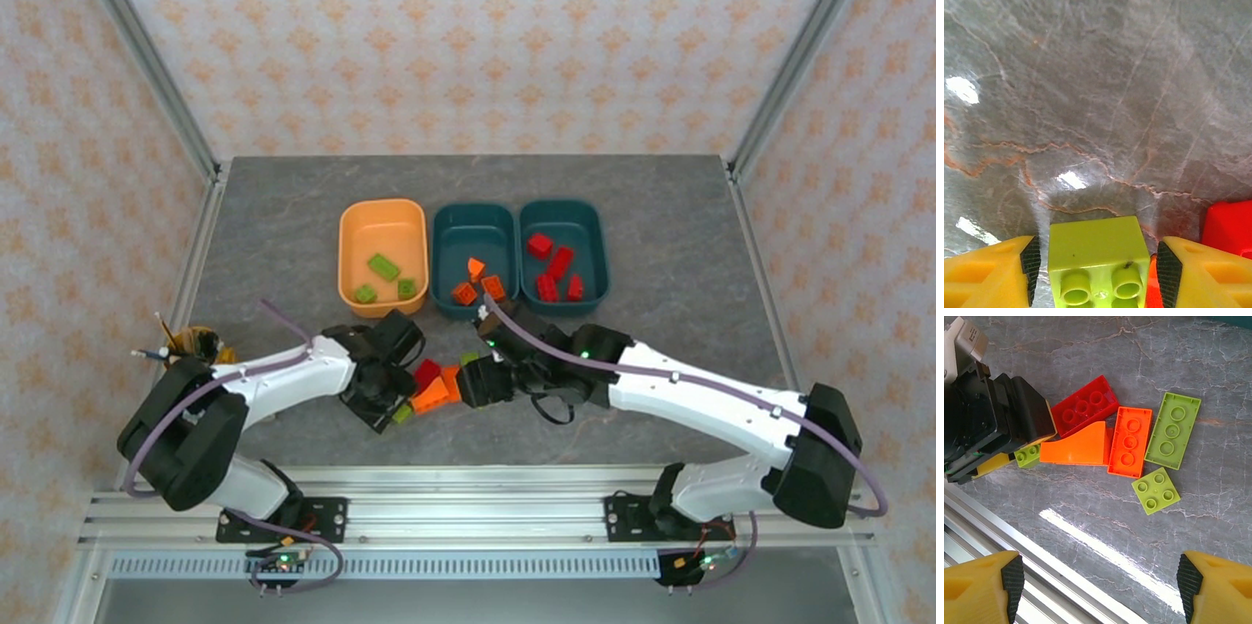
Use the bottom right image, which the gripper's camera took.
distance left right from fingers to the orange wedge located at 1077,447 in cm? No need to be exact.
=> Left 2 cm
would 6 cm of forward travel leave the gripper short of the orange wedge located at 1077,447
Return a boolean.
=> True
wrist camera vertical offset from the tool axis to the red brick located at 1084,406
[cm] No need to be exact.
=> Up 2 cm
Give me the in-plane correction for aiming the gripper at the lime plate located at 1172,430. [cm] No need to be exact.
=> Right 6 cm, up 0 cm
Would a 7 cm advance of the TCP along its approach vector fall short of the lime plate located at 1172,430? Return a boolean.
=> True
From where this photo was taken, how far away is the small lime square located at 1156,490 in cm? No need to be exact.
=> 22 cm
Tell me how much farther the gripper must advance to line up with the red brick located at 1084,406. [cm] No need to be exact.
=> 18 cm
